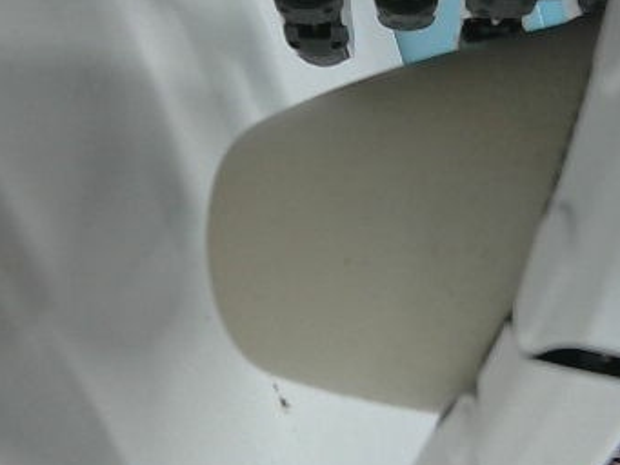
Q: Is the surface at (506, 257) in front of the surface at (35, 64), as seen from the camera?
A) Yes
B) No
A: A)
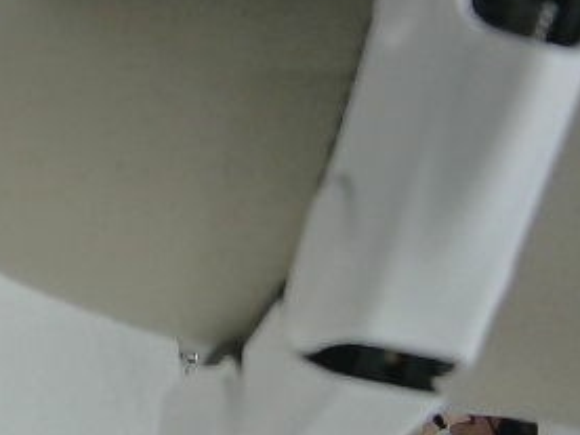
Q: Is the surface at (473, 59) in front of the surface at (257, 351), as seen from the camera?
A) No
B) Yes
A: B)
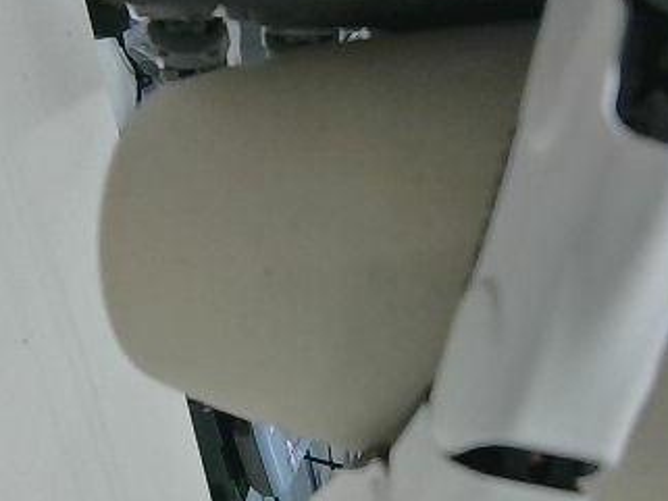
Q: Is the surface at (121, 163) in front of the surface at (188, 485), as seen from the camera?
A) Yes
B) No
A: A)
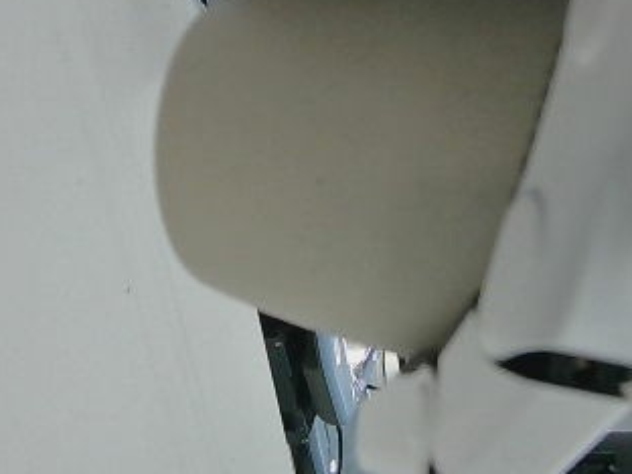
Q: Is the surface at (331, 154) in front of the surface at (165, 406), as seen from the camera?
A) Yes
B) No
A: A)
